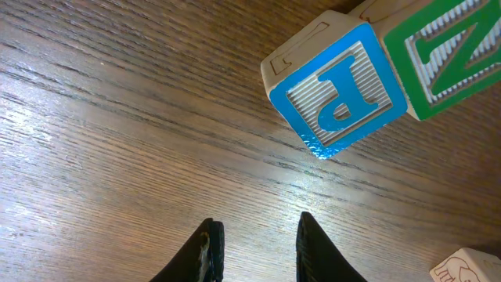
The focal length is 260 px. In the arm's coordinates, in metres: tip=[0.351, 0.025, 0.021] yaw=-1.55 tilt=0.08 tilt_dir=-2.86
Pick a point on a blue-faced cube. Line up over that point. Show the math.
Blue-faced cube: at (334, 91)
Where the gripper would land: (247, 178)
Error right in the image: about 0.023 m
Error up in the image: about 0.055 m
Image right, in the arm's axes = (cos(yaw), sin(yaw)) = (cos(-1.55), sin(-1.55)) = (0.021, -1.000)
Image up, in the arm's axes = (-sin(yaw), cos(yaw)) = (1.000, 0.021)
Move = error right * image right + error up * image up = 0.023 * (0.021, -1.000) + 0.055 * (1.000, 0.021) = (0.055, -0.022) m
Goal = tip + move = (0.351, 0.025) + (0.055, -0.022) = (0.406, 0.003) m
Length of the move = sqrt(0.055^2 + (-0.022)^2) = 0.059 m
Lined up to begin with (within 0.02 m)? 0.059 >= 0.02, so no
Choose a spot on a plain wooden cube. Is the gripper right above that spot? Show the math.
Plain wooden cube: at (472, 265)
Where the gripper would land: (247, 178)
Error right in the image: about 0.130 m
Error up in the image: about -0.057 m
Image right, in the arm's axes = (cos(yaw), sin(yaw)) = (cos(-1.55), sin(-1.55)) = (0.021, -1.000)
Image up, in the arm's axes = (-sin(yaw), cos(yaw)) = (1.000, 0.021)
Move = error right * image right + error up * image up = 0.130 * (0.021, -1.000) + (-0.057) * (1.000, 0.021) = (-0.054, -0.131) m
Goal = tip + move = (0.351, 0.025) + (-0.054, -0.131) = (0.297, -0.106) m
Length of the move = sqrt((-0.054)^2 + (-0.131)^2) = 0.142 m
Lined up (within 0.02 m)? 0.142 >= 0.02, so no
